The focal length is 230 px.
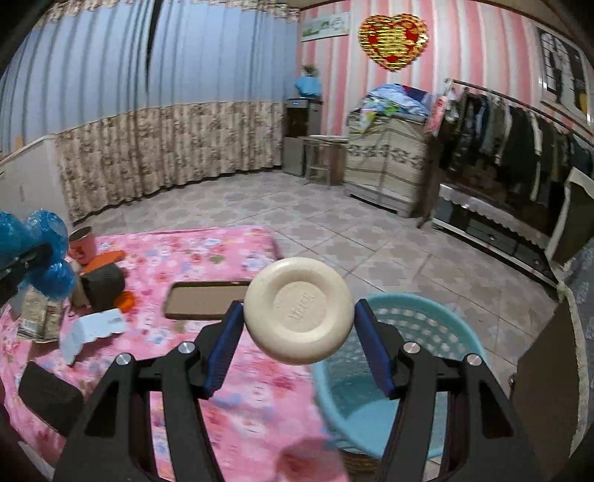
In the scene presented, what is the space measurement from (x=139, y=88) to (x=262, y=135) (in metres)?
1.683

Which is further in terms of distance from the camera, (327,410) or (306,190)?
(306,190)

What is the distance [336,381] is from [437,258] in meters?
1.305

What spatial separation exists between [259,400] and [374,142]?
2.081 metres

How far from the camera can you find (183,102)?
6.146 feet

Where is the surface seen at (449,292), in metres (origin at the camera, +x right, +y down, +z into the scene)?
(0.855, 0.276, 1.066)

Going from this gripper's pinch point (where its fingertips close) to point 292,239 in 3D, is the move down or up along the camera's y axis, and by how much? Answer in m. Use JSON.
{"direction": "up", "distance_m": 0.060}

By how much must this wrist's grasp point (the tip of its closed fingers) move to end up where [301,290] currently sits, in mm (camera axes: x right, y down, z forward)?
(1, -12, -11)

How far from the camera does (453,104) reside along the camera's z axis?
1.219 metres

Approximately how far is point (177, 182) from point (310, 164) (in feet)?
5.232

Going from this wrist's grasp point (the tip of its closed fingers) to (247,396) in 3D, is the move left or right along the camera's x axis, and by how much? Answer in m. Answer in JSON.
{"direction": "left", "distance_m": 0.057}

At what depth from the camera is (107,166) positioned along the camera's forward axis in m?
1.576

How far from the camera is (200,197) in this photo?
207.3cm

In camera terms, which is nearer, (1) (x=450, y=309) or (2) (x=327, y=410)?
(2) (x=327, y=410)

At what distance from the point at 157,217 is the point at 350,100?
7.882ft

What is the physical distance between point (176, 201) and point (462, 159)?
2499 millimetres

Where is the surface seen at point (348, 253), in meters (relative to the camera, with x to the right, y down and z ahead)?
(0.307, 0.060, 1.360)

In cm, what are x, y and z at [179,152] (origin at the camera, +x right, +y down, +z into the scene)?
(-130.3, -99.4, 212.9)

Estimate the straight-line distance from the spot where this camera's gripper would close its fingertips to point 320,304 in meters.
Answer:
0.019

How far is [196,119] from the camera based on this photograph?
208.9 centimetres

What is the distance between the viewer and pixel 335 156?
2.577 m

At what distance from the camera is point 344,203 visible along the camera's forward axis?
6.911 ft

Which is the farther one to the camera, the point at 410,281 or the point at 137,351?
the point at 410,281

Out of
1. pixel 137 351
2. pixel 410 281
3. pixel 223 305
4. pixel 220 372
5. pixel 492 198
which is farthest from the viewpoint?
pixel 492 198

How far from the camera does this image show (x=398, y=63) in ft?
5.510

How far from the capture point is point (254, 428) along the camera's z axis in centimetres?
17.4

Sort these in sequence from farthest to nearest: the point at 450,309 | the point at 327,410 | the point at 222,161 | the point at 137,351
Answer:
the point at 222,161, the point at 450,309, the point at 137,351, the point at 327,410
